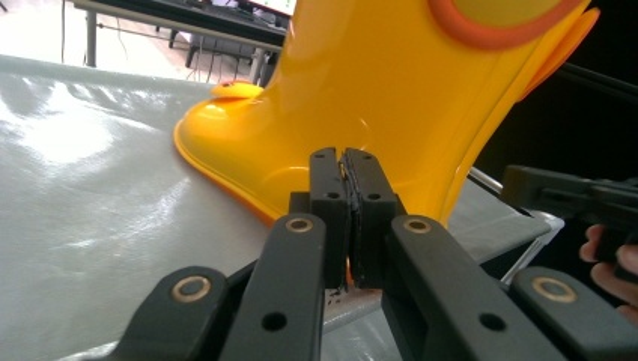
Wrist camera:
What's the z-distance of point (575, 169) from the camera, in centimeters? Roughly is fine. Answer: 98
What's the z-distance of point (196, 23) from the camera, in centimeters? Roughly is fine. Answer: 89
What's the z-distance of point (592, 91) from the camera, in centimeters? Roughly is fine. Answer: 93
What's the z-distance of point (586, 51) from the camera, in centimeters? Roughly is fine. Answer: 93
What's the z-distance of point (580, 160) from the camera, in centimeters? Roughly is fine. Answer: 96
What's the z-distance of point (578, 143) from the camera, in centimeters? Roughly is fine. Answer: 96
